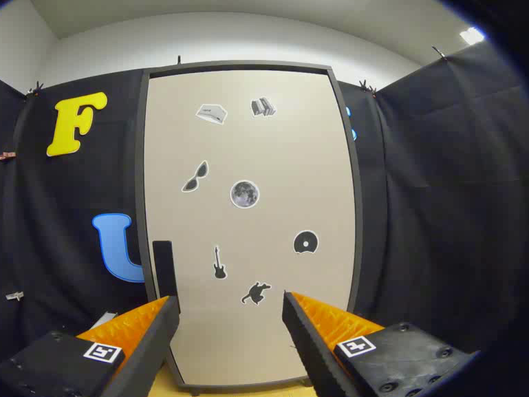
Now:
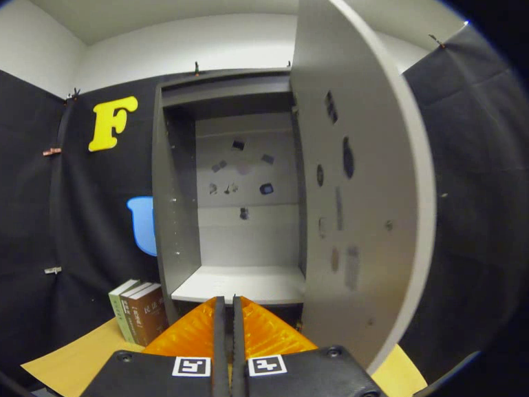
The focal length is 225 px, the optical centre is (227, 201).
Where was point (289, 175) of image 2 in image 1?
hidden
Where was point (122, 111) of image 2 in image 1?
[88, 108]
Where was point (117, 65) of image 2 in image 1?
[84, 59]
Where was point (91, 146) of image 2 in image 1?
[50, 150]
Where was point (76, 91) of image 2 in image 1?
[39, 86]
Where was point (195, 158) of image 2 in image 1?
hidden
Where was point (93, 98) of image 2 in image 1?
[57, 94]
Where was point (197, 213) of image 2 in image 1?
hidden
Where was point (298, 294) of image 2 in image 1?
hidden
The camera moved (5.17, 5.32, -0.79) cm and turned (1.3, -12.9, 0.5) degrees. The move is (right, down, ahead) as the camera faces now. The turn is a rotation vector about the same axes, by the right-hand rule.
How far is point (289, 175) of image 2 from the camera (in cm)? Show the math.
In image 1: hidden, so can't triangulate
Depth ≈ 72.1 cm
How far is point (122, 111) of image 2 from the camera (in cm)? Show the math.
In image 1: (88, 108)
Lens distortion: too large to triangulate
Depth ≈ 89.3 cm
